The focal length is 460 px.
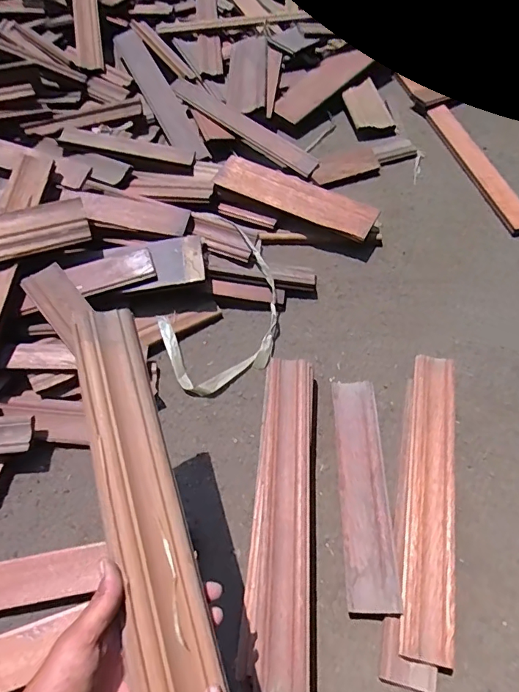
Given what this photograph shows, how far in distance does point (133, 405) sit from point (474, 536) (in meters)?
0.480

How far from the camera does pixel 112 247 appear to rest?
2.594 feet

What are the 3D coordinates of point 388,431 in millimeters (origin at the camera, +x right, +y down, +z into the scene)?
(194, 128, 691)

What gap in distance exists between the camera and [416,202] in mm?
979

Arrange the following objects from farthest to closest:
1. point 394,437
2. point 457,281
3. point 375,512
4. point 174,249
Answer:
point 457,281 > point 174,249 > point 394,437 > point 375,512

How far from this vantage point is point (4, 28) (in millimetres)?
1263

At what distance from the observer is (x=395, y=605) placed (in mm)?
535

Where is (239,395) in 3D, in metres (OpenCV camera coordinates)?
(-0.031, 0.077, 0.720)

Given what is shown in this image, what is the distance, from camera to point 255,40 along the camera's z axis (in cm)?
126.2

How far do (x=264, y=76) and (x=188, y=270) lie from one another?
0.689 m

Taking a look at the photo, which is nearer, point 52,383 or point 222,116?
point 52,383

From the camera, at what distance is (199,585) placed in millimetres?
385

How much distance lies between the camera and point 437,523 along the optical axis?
586 millimetres

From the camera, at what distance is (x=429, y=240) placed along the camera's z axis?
0.916 meters

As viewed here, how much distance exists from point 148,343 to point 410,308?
456 mm

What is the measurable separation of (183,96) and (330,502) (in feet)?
3.239

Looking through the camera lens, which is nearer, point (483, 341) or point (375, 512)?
point (375, 512)

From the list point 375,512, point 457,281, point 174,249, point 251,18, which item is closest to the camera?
point 375,512

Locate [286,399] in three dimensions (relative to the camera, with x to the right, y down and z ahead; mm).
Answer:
(39, 75, 652)

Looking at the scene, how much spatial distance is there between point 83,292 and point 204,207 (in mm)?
295

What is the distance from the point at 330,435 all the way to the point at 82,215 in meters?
0.538

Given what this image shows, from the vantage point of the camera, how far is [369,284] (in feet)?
2.783

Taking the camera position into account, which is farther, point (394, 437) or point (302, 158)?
point (302, 158)
